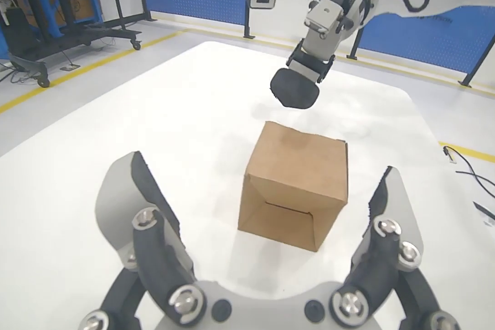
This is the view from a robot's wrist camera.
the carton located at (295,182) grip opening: 7.8 centimetres
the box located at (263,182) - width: 7.8 centimetres
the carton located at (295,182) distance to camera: 16.3 centimetres
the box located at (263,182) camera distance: 16.3 centimetres
